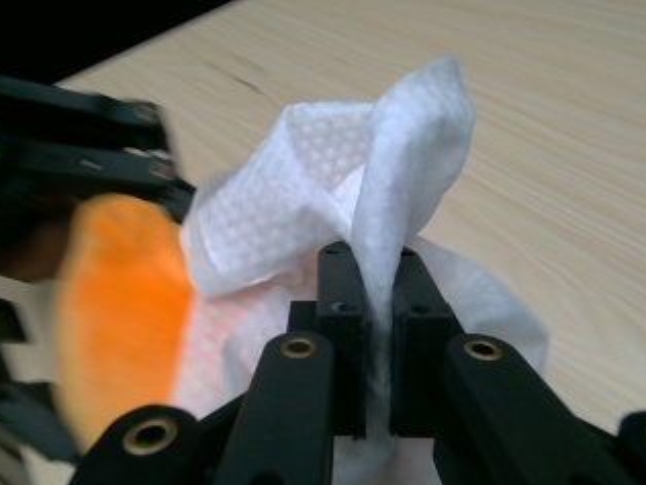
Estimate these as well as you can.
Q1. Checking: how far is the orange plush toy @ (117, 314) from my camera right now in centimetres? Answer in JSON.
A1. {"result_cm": 11.7}

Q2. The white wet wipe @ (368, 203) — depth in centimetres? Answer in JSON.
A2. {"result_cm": 8.9}

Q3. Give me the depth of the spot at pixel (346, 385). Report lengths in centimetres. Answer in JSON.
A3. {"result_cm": 7.5}

